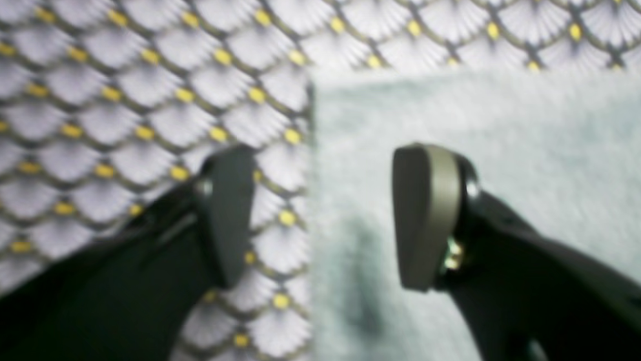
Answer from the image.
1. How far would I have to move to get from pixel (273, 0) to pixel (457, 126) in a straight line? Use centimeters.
Estimated: 11.3 centimeters.
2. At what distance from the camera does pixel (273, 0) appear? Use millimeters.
Its depth is about 182 millimeters.
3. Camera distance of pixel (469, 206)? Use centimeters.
The camera is 8.2 centimeters from pixel (469, 206).
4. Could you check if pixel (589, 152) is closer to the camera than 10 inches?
yes
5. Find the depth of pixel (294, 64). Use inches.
That's 7.1 inches.
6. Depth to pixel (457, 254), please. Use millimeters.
Roughly 86 millimeters from the viewpoint.
